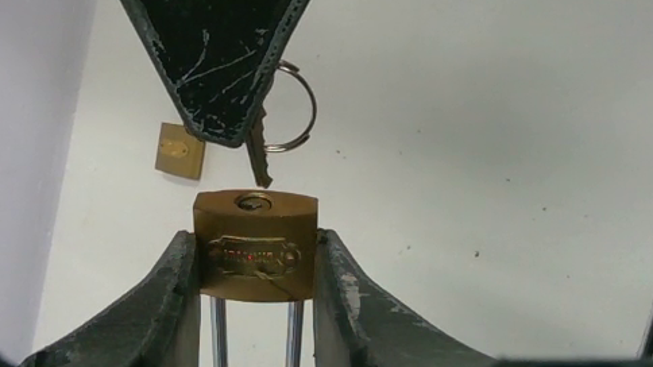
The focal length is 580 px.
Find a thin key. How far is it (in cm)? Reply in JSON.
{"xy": [257, 145], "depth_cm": 13.7}
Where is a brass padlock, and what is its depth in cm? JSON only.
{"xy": [257, 226], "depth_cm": 13.7}
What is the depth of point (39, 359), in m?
0.073
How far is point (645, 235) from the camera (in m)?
0.298
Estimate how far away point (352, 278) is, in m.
0.109
